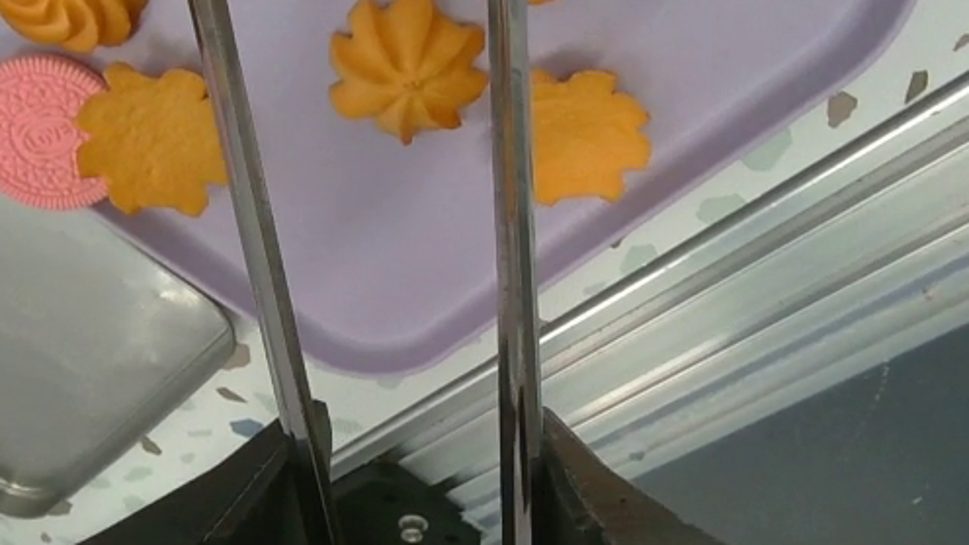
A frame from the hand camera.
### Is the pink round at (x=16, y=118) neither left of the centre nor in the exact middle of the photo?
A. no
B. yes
A

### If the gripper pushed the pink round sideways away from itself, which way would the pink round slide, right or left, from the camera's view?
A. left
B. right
A

